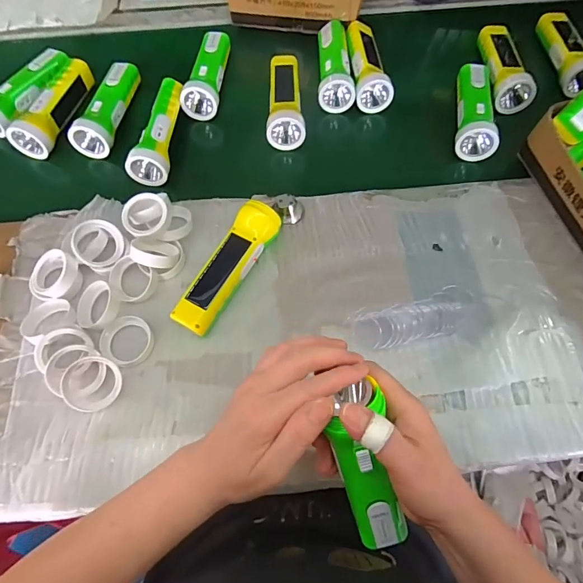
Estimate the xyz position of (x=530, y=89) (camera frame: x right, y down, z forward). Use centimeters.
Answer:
(31.0, -26.2, 50.6)

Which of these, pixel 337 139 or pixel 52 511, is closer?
pixel 52 511

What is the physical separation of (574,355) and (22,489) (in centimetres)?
55.9

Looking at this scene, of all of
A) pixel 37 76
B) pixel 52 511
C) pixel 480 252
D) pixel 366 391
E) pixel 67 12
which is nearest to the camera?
pixel 366 391

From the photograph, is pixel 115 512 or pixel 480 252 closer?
pixel 115 512

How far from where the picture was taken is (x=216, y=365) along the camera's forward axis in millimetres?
414

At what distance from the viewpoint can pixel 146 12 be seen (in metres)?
0.619

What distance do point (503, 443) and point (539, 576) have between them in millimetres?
122

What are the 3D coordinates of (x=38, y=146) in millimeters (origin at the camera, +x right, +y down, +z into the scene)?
(-332, -190, 511)

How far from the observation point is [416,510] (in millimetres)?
263

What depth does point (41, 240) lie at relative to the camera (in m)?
0.471

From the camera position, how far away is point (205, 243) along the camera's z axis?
0.469 metres

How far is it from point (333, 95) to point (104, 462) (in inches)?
20.16

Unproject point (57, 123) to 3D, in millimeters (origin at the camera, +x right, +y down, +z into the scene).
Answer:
(-316, -226, 525)

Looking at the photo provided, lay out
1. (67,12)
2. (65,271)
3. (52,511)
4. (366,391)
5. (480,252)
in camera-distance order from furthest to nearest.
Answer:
1. (67,12)
2. (480,252)
3. (65,271)
4. (52,511)
5. (366,391)

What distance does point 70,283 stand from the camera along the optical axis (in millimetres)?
422

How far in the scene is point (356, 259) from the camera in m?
0.458

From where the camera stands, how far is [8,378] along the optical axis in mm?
405

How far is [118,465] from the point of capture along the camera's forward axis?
364 mm

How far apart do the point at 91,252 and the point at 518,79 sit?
22.53 inches

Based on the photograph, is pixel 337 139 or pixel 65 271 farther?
pixel 337 139

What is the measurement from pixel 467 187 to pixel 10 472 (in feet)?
1.922

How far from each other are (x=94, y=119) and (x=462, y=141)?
0.470 m
